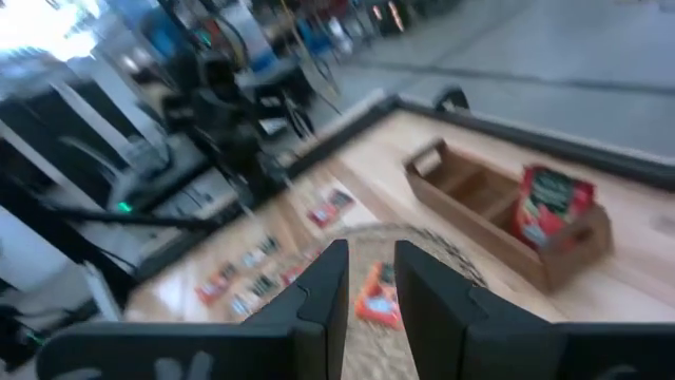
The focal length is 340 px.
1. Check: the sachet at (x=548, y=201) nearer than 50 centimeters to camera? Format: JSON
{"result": true}
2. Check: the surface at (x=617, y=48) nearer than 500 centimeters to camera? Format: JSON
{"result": true}
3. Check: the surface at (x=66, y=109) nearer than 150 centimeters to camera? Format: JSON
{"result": false}
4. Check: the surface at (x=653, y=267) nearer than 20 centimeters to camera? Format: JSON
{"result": false}
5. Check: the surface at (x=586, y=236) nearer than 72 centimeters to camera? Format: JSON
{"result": true}
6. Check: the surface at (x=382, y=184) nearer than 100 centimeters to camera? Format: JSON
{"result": true}
